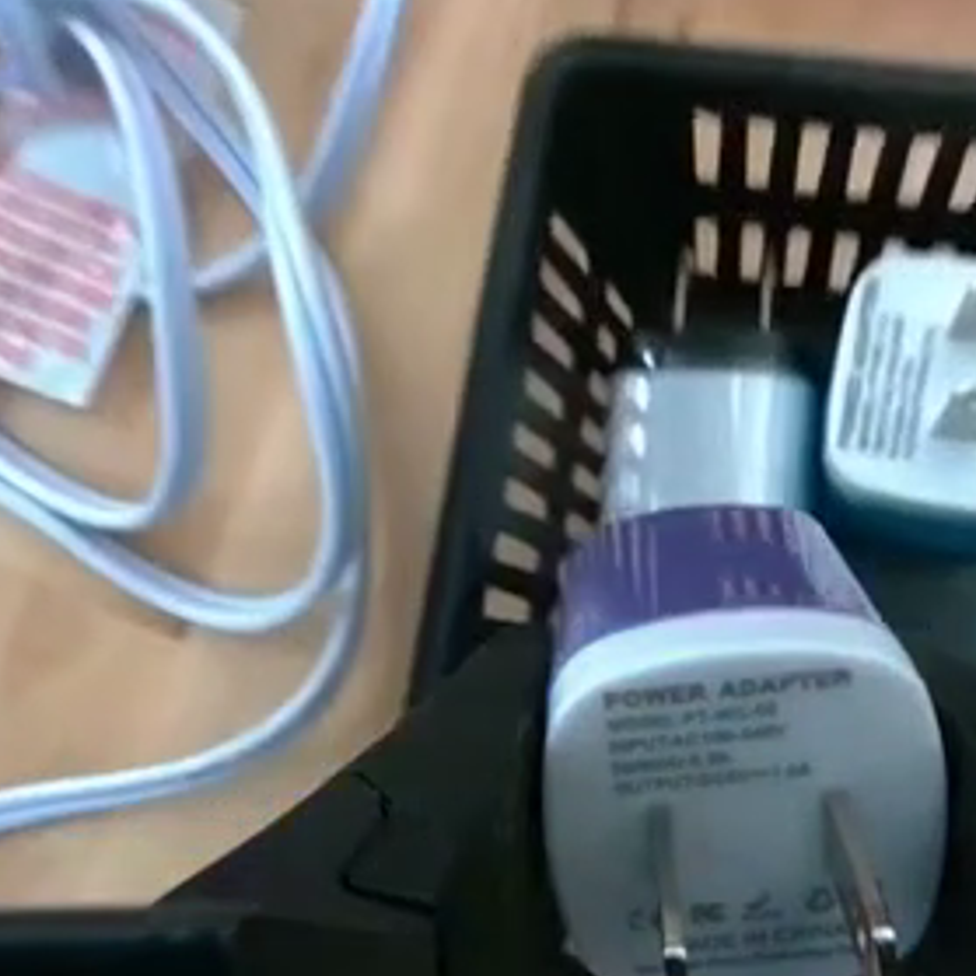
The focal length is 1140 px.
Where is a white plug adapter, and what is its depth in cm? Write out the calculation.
Pixel: (746, 743)
Endpoints: (544, 784), (938, 748)
Span in pixels = √((938 - 544)² + (784 - 748)²) = 396 px
Real span ≈ 2.7 cm
Distance = focal length × real span / span in pixels = 1140 × 2.7 / 396 = 7.8 cm
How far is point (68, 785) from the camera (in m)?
0.194
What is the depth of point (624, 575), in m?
0.090
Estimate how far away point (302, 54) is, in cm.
21.6
